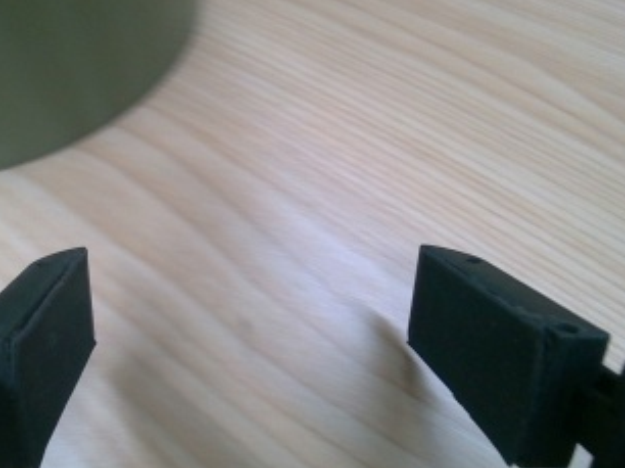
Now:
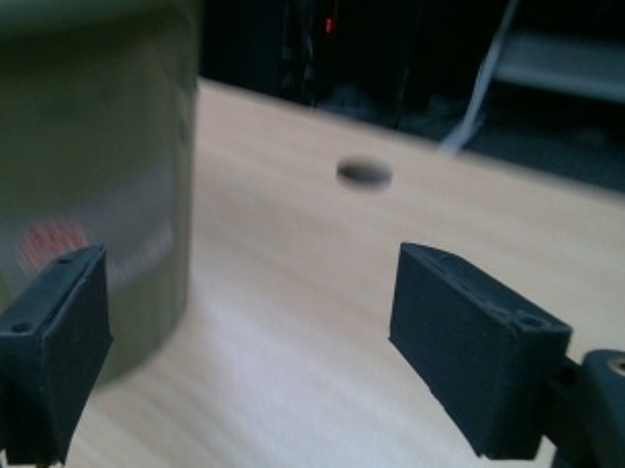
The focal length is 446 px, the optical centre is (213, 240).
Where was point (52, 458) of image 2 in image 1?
on the gripper
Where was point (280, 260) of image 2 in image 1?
out of view
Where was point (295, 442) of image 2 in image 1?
[375, 242]
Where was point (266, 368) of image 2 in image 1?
[328, 127]
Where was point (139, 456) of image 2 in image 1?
[103, 256]
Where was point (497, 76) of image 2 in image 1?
out of view
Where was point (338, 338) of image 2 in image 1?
[458, 81]
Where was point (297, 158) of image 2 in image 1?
out of view
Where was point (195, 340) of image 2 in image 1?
[206, 84]
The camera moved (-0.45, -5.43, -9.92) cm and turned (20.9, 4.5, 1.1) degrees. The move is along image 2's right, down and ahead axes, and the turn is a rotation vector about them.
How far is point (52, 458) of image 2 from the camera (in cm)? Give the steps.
In image 1: it moves with the camera, so can't triangulate
Estimated depth ≈ 6.8 cm
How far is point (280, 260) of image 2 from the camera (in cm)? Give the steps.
In image 1: out of view, so can't triangulate
Estimated depth ≈ 31.4 cm
